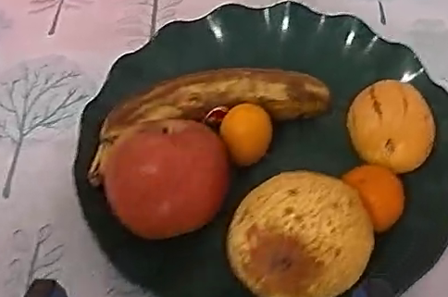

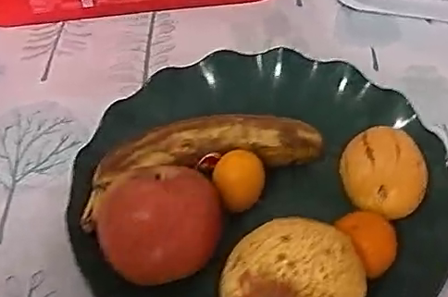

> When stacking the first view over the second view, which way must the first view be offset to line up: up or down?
down
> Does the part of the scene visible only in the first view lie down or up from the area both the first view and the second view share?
down
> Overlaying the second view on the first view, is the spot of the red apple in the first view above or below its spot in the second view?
above
